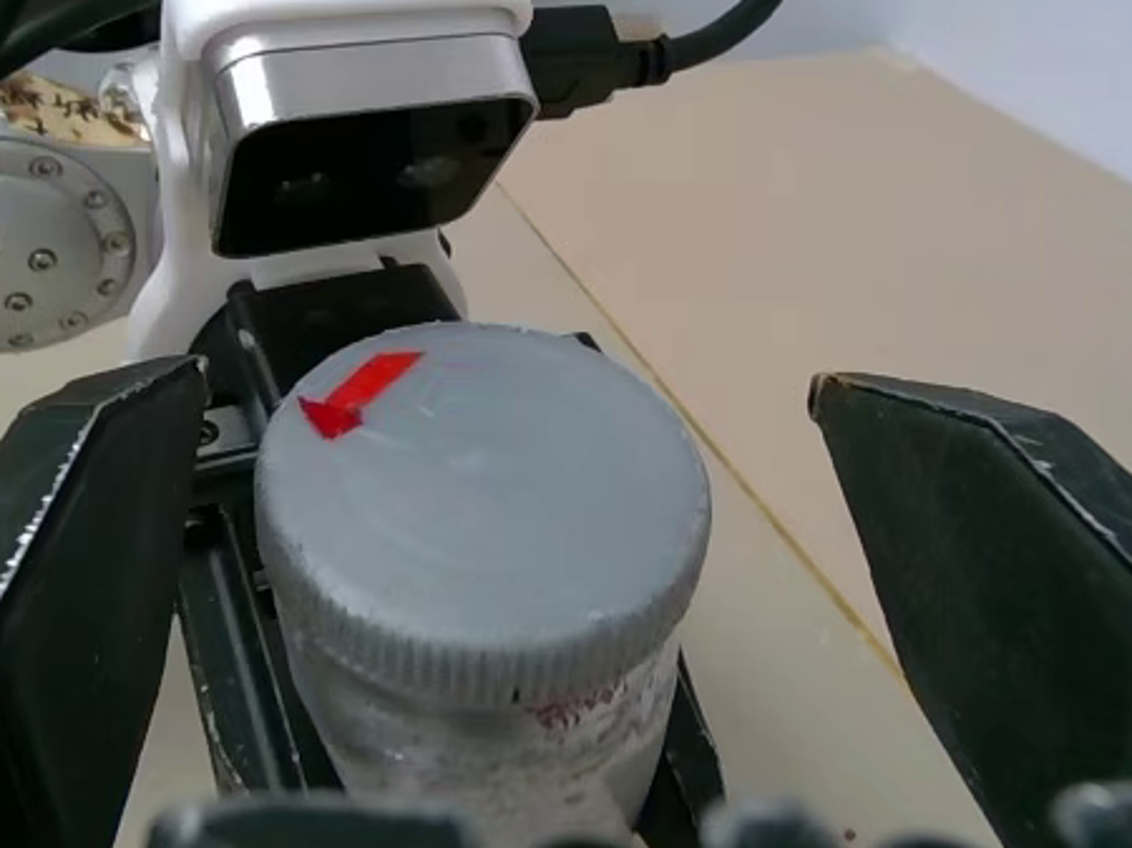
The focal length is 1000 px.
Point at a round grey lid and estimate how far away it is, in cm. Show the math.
Position in the image: (491, 466)
Opposite edges: (257, 515), (708, 515)
Size in the image = 708 - 257 = 451 px
True size ≈ 4.3 cm
Depth = focal length × true size / size in the image = 1000 × 4.3 / 451 = 9.5 cm
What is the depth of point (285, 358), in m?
0.145
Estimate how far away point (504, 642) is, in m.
0.082
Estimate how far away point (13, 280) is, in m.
0.198
